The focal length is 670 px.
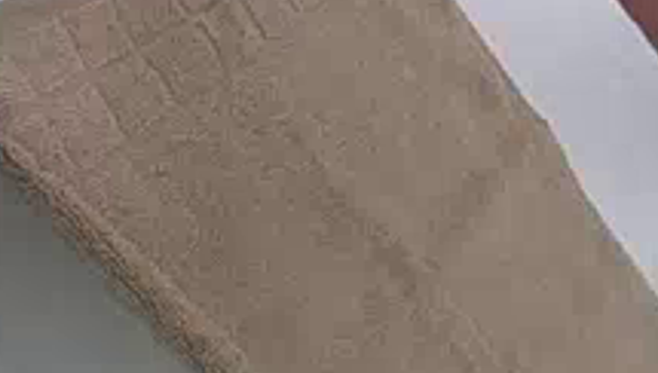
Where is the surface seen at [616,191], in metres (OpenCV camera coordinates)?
(0.192, 0.002, 0.492)

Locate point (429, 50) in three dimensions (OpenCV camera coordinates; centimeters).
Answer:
(5.5, -7.7, 38.4)

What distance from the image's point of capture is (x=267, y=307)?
0.275 meters

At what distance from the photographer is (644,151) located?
0.531m

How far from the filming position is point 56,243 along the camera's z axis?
0.748 ft

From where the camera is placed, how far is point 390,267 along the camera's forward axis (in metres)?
0.326

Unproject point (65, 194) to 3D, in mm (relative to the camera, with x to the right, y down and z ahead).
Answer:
(-95, 3, 228)

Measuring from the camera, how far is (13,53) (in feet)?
0.742

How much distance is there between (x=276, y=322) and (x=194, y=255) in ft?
0.154

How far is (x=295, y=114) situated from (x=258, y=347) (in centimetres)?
10.6

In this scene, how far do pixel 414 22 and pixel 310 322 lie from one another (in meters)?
0.185

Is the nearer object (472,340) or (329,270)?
(329,270)

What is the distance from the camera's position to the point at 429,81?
1.243ft

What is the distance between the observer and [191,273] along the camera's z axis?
9.95 inches

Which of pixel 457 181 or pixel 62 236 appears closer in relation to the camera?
pixel 62 236

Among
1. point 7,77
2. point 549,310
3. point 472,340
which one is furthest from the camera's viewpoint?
point 549,310

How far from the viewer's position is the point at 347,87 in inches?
13.19

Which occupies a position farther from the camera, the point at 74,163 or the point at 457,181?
the point at 457,181

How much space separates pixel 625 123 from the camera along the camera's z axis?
523 millimetres

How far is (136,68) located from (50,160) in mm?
53

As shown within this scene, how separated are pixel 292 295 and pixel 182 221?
0.060 metres

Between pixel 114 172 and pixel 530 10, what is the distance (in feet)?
1.118

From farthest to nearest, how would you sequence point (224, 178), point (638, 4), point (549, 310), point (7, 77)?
1. point (638, 4)
2. point (549, 310)
3. point (224, 178)
4. point (7, 77)
